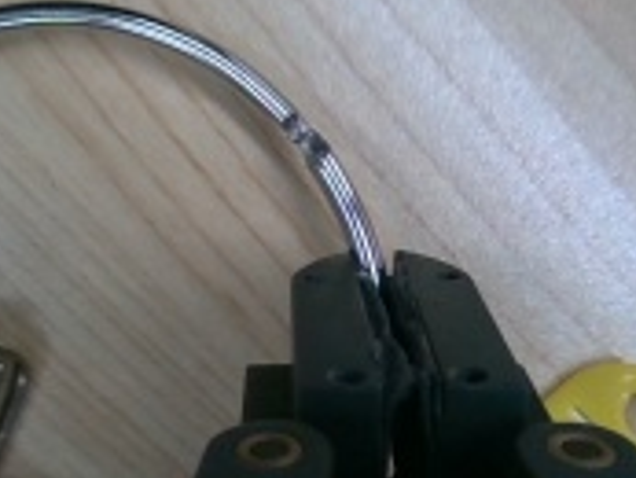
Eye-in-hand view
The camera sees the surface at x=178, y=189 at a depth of 0.114 m.
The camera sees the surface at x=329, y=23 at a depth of 0.115 m.
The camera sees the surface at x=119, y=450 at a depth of 0.114 m.
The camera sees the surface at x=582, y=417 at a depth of 0.115 m.
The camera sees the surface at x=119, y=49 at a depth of 0.114 m.
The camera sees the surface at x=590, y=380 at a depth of 0.116 m.
